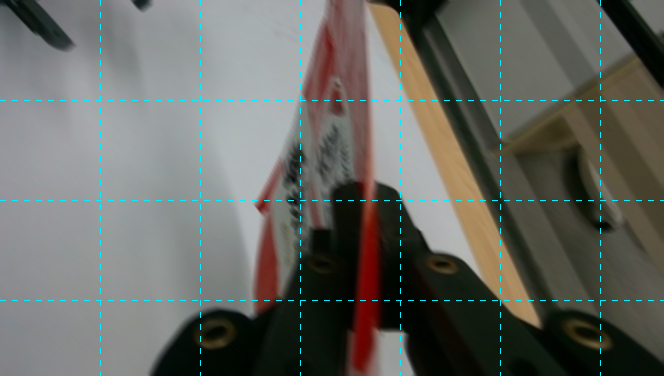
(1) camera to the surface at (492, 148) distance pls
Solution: 1.52 meters
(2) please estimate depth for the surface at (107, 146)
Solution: 0.32 meters
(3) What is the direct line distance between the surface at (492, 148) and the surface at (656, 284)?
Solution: 1.00 meters
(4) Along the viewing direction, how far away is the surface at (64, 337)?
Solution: 0.25 meters
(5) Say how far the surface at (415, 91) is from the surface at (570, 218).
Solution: 1.40 meters
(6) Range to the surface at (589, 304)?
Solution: 1.35 meters
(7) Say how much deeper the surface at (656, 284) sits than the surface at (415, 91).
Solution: 1.01 meters
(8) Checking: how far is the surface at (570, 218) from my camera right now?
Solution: 1.54 meters
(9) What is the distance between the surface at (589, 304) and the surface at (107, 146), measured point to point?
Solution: 1.69 meters
